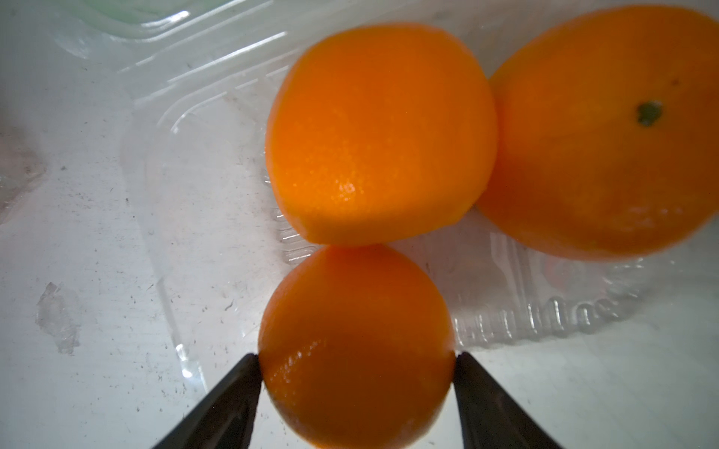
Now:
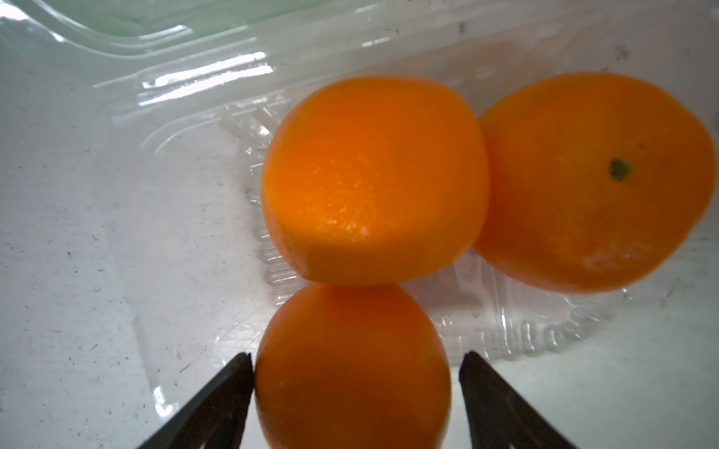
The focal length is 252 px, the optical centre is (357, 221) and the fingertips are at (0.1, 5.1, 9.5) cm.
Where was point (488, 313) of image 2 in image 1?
[510, 290]
